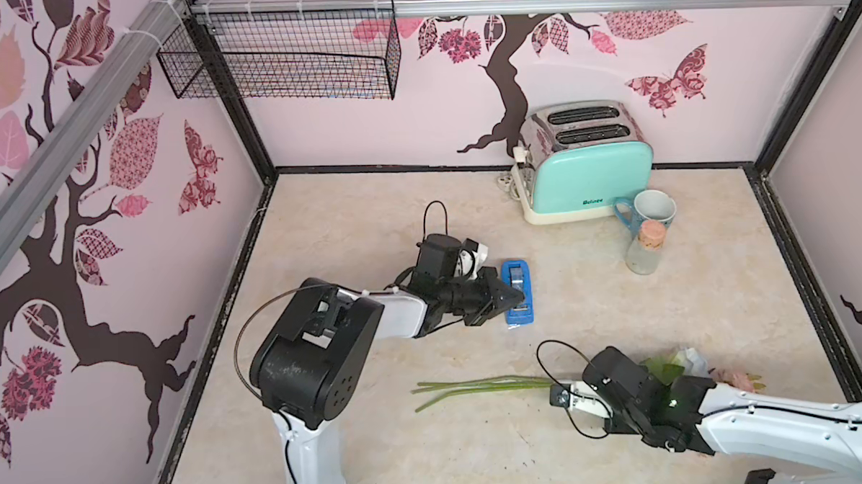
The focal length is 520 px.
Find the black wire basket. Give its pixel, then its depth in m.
(294, 43), 0.962 m
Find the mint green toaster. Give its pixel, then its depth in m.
(574, 159), 1.004 m
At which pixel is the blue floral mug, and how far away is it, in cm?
(656, 204), 105.8 cm
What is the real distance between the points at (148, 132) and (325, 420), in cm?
61.9
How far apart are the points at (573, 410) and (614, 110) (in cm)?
61.9
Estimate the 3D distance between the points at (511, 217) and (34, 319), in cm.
79.5
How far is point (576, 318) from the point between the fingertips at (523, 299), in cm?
12.2
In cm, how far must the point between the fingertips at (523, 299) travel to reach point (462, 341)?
13.9
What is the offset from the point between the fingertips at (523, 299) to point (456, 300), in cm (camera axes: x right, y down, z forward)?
-11.4, -1.2, -9.4
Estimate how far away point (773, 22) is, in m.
1.02
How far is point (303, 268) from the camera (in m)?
1.06
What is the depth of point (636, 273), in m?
1.05
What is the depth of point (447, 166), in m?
1.27
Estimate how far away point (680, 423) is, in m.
0.60
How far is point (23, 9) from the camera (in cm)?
62.7
